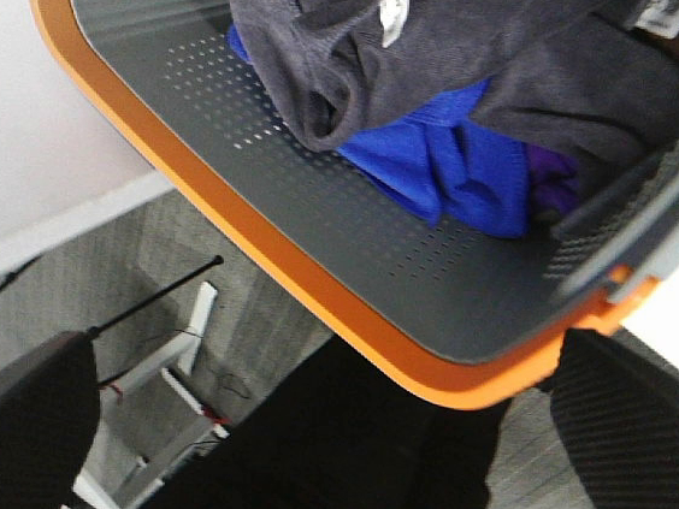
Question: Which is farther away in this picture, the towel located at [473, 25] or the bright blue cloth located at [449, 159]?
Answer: bright blue cloth

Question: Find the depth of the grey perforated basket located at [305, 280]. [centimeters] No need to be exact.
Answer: 34

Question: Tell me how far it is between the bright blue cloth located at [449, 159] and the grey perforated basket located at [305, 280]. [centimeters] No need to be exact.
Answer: 14

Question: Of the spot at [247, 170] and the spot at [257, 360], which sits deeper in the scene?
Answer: spot at [257, 360]

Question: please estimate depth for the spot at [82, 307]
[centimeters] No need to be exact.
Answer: 316

